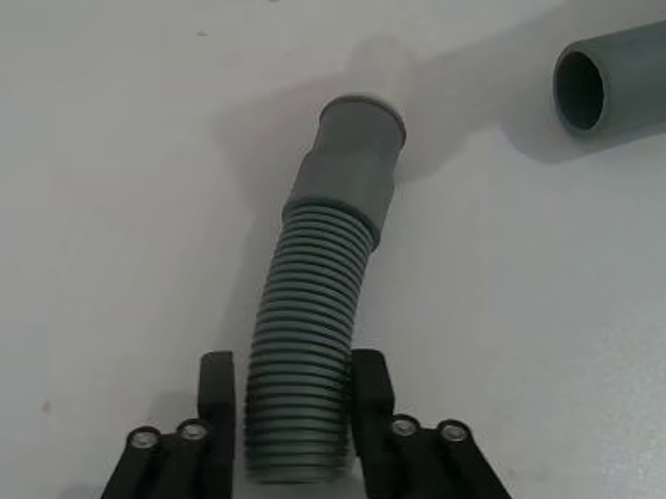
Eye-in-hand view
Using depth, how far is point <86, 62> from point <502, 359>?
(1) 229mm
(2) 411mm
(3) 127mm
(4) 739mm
(3)
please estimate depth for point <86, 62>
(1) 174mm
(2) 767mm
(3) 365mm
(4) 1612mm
(1)
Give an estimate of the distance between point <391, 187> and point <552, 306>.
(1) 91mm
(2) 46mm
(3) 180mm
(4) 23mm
(2)
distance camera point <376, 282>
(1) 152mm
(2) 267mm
(1)
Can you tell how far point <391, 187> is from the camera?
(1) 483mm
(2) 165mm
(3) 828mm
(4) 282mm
(2)
